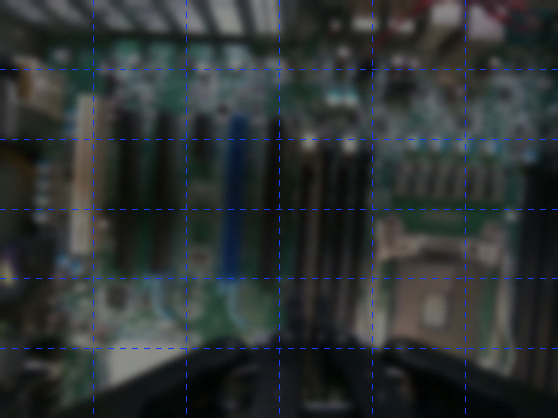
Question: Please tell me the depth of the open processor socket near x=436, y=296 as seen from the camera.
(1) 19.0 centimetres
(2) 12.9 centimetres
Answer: 1

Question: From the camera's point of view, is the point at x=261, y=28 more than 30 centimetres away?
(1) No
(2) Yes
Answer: 1

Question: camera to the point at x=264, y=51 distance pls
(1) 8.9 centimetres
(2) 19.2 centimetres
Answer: 2

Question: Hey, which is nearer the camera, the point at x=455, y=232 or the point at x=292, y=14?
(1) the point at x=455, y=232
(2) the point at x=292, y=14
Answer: 2

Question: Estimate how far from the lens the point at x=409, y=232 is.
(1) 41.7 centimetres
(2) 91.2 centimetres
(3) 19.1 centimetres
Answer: 3

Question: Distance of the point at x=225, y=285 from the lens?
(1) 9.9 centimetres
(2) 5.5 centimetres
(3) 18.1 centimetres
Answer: 3

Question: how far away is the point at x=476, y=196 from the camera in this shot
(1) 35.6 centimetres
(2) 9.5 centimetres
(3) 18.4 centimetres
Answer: 3

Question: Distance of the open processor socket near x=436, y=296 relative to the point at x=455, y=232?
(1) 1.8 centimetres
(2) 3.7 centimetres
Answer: 2

